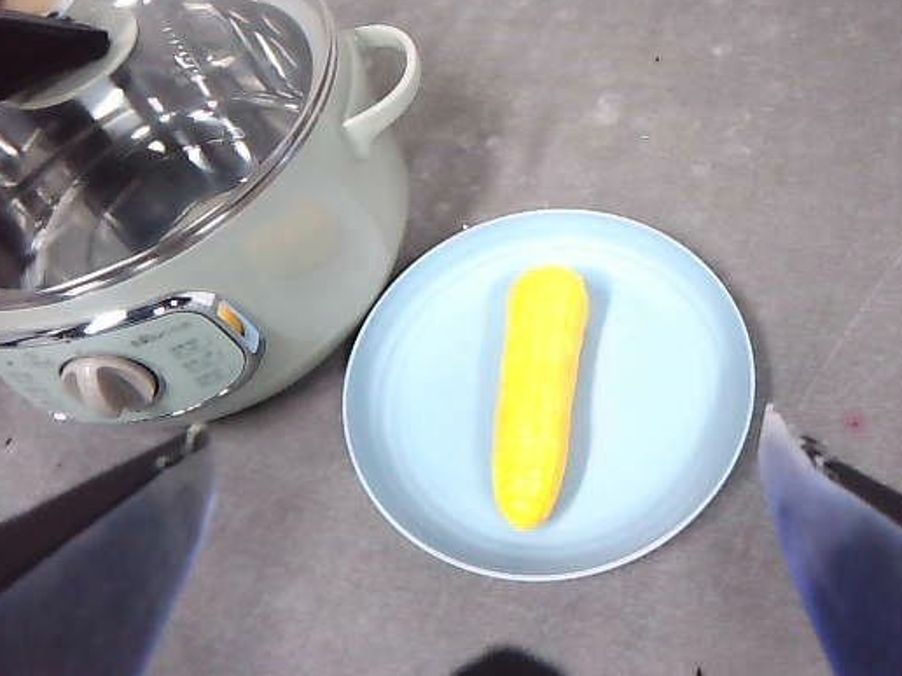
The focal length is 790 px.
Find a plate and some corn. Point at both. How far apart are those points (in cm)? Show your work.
Plate: pixel (663, 404), depth ≈ 38.8 cm
Corn: pixel (539, 393), depth ≈ 36.6 cm
Gap across the image ≈ 6.3 cm
Depth gap = 38.8 − 36.6 = 2.2 cm
Distance = √(gap across the image² + depth gap²) = √(6.3² + 2.2²) = 6.7 cm
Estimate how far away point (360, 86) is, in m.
0.387
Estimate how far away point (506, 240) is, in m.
0.449
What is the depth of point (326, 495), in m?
0.400
